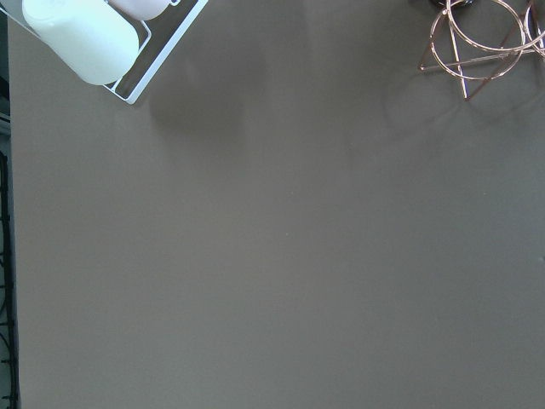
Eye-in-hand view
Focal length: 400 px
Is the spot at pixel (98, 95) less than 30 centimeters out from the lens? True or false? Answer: false
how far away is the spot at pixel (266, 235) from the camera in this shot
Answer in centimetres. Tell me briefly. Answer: Maybe 45.7 centimeters.
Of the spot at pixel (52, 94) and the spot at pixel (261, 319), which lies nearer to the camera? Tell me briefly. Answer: The spot at pixel (261, 319) is nearer.
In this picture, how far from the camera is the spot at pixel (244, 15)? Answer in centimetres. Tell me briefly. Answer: The depth is 48.7 centimeters.
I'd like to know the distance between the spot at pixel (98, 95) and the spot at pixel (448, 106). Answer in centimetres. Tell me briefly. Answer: I'd say 42.4 centimeters.
